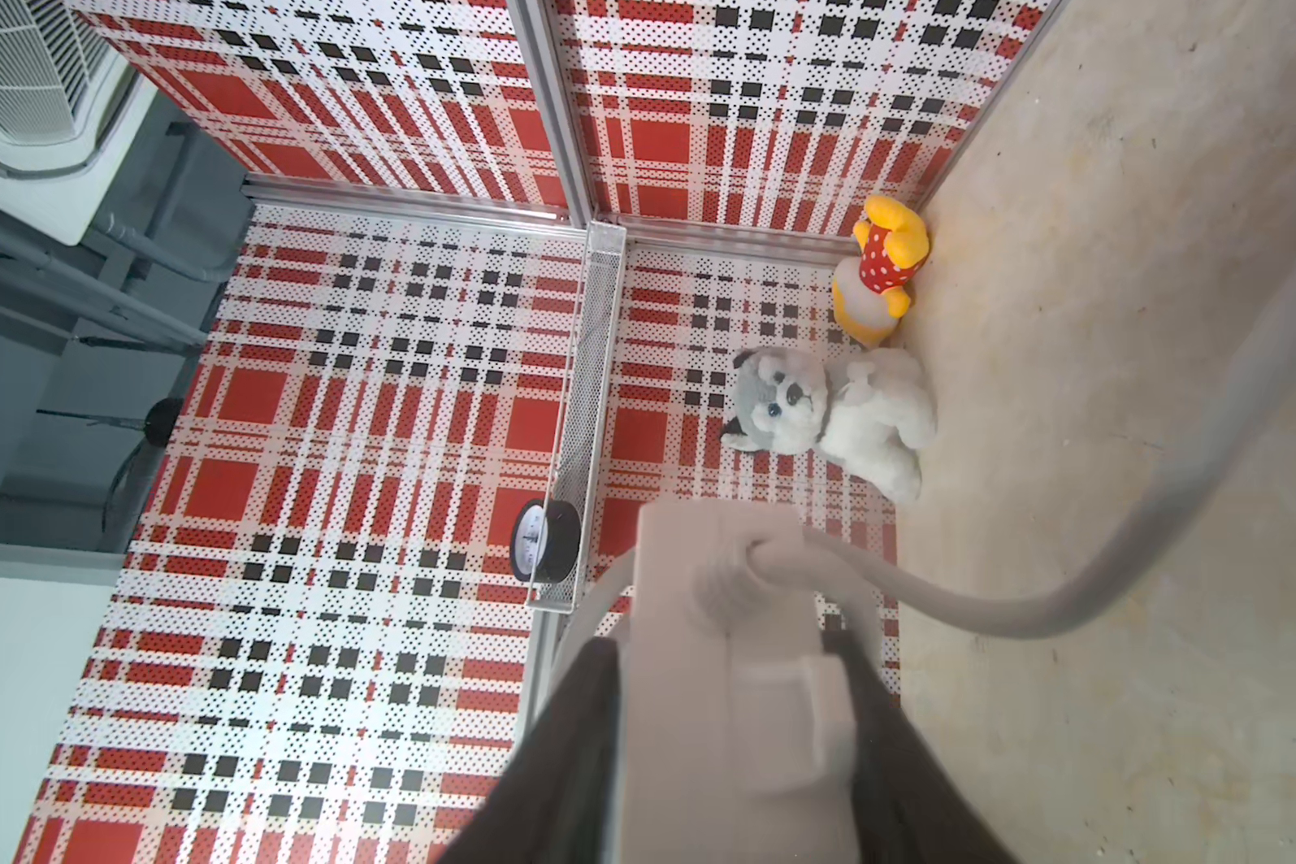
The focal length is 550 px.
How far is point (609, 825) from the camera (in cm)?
7.4
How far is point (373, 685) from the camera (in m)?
0.644
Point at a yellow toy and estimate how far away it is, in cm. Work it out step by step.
Position in the image: (872, 300)
Edges: (851, 336), (907, 208)
Size in pixels = √((907 - 851)² + (336 - 208)²) = 140 px
Real size ≈ 16.6 cm
Distance from the camera = focal length · real size / size in pixels = 550 · 16.6 / 140 = 65.2 cm
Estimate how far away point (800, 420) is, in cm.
59.0
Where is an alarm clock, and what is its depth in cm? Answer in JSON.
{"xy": [547, 533], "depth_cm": 60.2}
